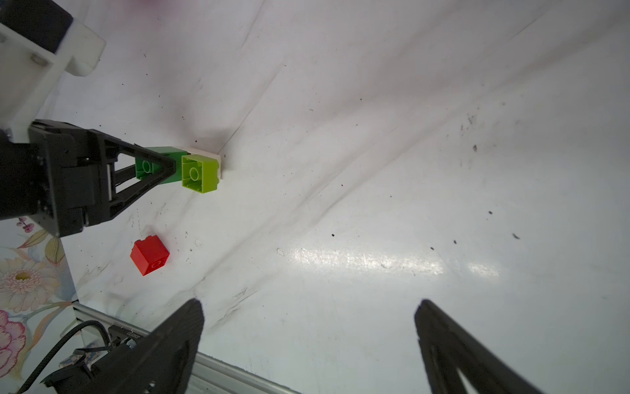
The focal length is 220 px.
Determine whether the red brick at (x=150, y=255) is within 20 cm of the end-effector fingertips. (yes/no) No
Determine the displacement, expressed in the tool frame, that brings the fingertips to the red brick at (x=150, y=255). 23.8 cm to the left, then 14.2 cm down, then 18.9 cm forward
